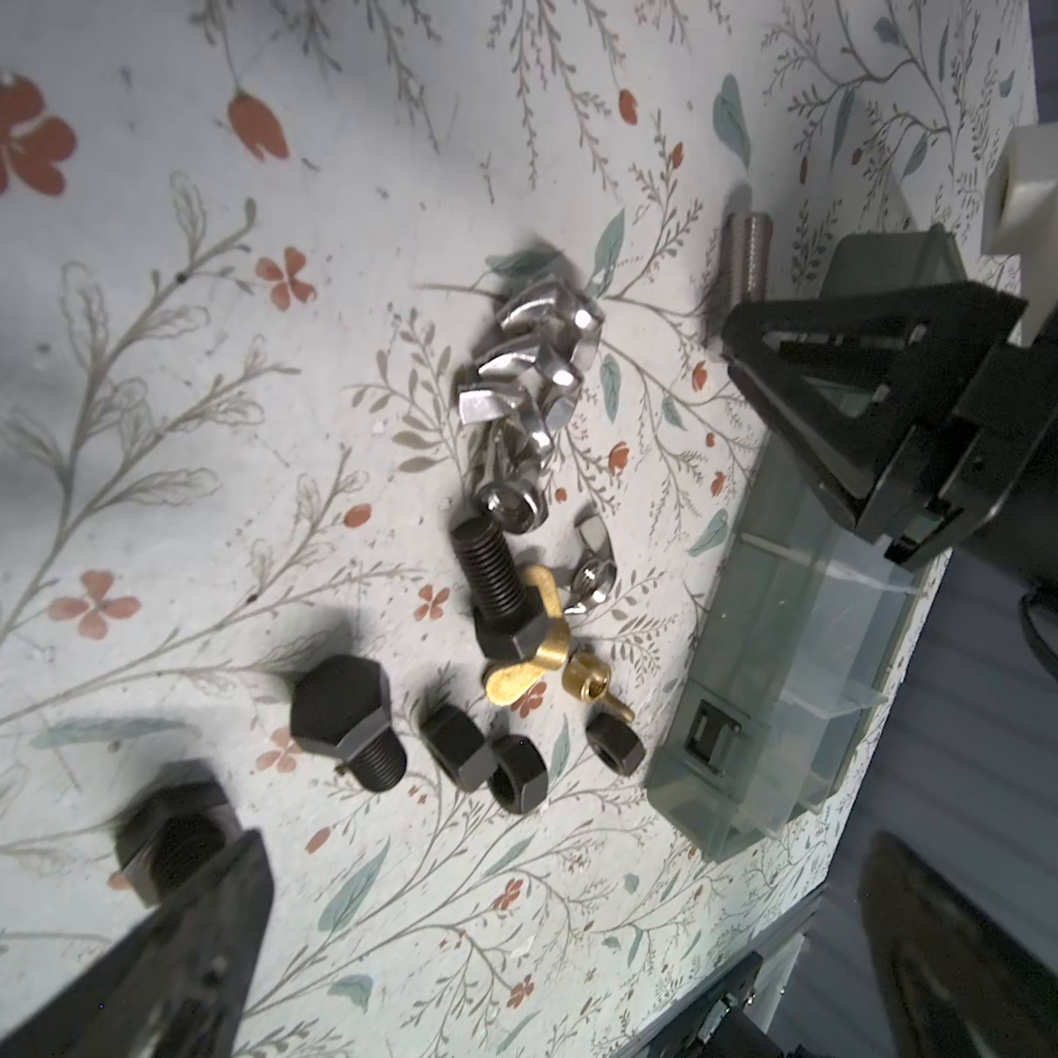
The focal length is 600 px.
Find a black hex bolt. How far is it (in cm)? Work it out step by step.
Pixel: (343, 699)
Edges: (327, 659), (358, 781)
Size in pixels = √((358 - 327)² + (781 - 659)²) = 126 px
Physical size ≈ 3.5 cm
Depth = focal length · physical size / size in pixels = 600 · 3.5 / 126 = 16.7 cm
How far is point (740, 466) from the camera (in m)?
0.29
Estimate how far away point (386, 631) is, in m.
0.18
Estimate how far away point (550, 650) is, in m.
0.21
